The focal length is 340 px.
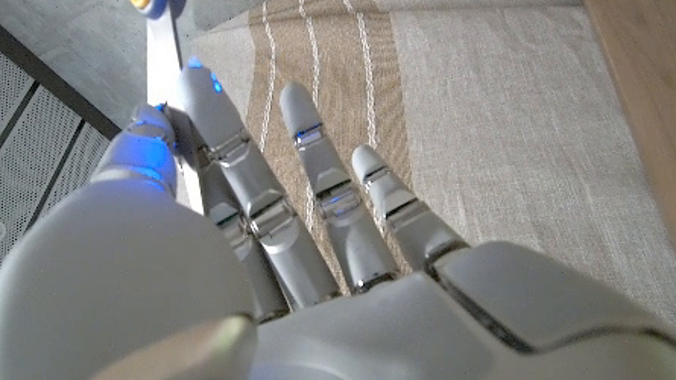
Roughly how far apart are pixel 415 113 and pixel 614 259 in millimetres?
300

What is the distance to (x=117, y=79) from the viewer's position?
1.193 metres

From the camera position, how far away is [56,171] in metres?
1.134

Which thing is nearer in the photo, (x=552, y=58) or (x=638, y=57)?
(x=638, y=57)

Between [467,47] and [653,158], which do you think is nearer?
[653,158]

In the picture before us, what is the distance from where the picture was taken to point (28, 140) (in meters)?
1.051

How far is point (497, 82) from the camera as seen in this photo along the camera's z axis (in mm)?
566

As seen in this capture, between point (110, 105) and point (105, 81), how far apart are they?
0.452 ft

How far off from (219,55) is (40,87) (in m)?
0.821

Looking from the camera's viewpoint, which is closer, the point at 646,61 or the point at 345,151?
the point at 646,61

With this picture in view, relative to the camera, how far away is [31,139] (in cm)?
106.1

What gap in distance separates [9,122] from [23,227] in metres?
0.338

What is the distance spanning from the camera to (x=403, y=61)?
0.645 metres

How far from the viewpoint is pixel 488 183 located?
0.494 m

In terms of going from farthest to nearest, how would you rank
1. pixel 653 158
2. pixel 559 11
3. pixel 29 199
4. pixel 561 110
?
pixel 29 199 > pixel 559 11 > pixel 561 110 > pixel 653 158

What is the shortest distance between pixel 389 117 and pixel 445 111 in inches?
3.33

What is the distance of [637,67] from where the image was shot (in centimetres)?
45.4

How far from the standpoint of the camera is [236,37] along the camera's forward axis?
35.76 inches

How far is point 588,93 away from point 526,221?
0.622 feet

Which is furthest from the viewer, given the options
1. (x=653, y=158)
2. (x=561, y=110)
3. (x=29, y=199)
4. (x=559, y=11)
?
(x=29, y=199)

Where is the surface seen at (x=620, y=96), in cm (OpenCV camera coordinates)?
(33.8, -10.3, 49.4)

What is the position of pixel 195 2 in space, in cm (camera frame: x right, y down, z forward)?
(-41.7, -49.9, 95.4)

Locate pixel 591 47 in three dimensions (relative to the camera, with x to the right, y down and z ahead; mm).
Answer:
(340, -177, 551)
